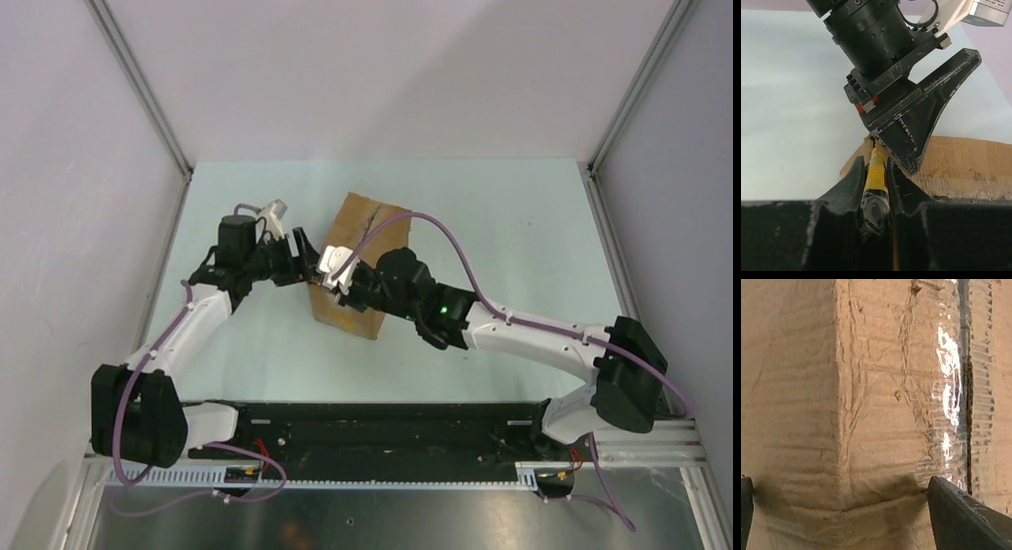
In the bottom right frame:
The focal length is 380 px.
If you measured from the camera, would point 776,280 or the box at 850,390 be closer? The box at 850,390 is closest.
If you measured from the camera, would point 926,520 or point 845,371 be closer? Point 845,371 is closest.
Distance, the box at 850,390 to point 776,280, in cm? It's about 5.8 centimeters.
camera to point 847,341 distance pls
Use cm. Roughly 12.1 centimeters from the viewpoint.
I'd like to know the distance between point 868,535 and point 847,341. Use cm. That's roughly 6.4 centimeters.
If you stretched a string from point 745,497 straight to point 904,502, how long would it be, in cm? I get 5.8 centimeters.
